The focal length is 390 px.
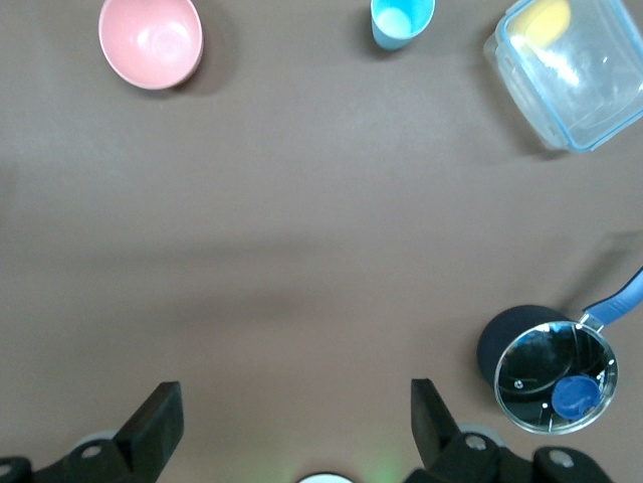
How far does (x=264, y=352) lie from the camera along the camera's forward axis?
633mm

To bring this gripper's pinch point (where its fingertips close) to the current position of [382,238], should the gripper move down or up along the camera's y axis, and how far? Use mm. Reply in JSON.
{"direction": "up", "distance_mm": 66}

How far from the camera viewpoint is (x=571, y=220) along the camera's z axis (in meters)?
0.584

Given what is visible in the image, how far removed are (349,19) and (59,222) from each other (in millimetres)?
533

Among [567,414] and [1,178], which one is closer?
[567,414]

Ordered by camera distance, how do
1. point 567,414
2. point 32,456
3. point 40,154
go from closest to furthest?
point 567,414 → point 40,154 → point 32,456

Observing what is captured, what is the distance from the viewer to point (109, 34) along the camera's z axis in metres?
0.511

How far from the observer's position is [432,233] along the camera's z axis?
0.592 m

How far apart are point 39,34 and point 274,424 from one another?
695mm

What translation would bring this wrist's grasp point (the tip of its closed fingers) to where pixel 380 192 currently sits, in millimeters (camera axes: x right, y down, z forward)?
(95, -135, 418)

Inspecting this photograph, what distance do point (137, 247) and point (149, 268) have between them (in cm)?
3.8

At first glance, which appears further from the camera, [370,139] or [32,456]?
[32,456]

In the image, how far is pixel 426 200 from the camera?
58.3 cm

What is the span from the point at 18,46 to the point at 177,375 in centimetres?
54.8

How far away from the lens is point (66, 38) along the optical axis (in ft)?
1.822

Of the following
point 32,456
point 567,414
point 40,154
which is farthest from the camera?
point 32,456

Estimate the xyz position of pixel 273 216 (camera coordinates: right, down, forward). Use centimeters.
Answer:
(-7.6, -4.0, 59.2)

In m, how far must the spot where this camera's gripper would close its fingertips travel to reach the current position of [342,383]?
0.508

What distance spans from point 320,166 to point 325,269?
15.6 centimetres

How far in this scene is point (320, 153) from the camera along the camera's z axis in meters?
0.574

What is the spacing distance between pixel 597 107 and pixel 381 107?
0.925ft

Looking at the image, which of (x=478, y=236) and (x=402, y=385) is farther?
(x=402, y=385)

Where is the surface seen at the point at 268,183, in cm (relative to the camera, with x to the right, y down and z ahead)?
(-8.3, -8.9, 58.3)

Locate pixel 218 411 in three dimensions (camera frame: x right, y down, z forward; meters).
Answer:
(-0.178, 0.284, 0.654)

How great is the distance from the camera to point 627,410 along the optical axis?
2.077 feet

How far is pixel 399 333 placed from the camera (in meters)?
0.622

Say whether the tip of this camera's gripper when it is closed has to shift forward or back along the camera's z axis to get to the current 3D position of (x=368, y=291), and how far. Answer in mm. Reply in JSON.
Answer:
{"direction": "forward", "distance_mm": 447}
